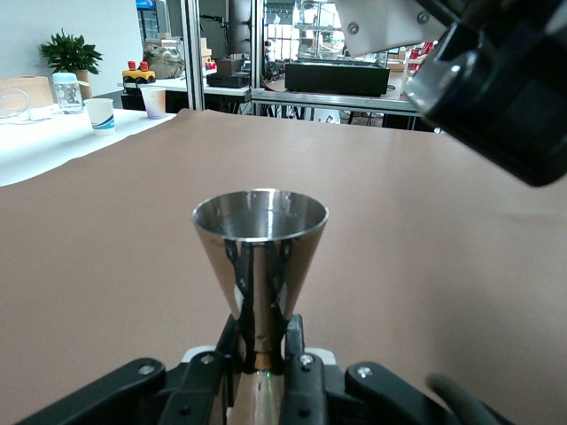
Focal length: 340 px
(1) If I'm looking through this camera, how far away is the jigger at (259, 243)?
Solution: 9.7cm
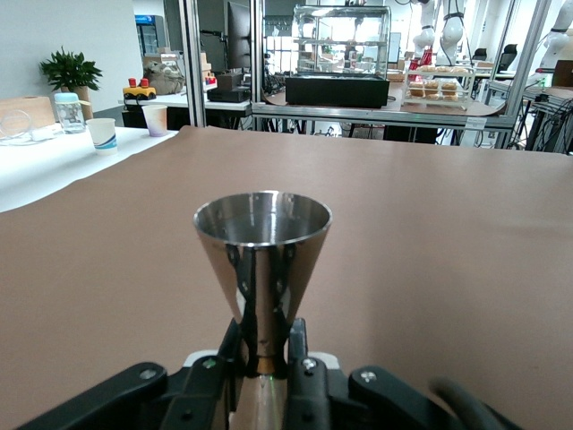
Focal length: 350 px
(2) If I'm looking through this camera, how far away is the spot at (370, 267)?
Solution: 44.7cm
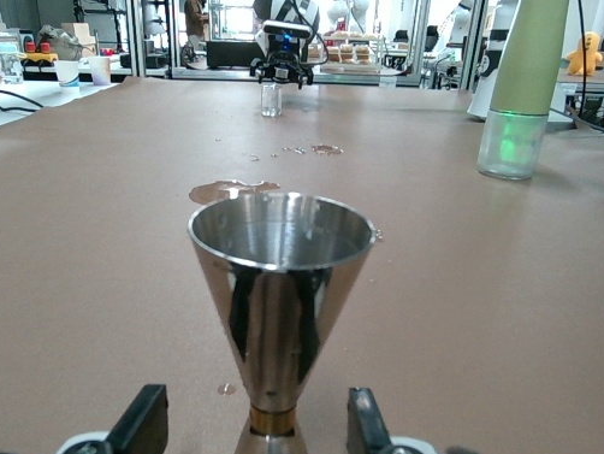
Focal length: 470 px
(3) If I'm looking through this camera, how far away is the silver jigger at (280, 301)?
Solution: 10.8cm
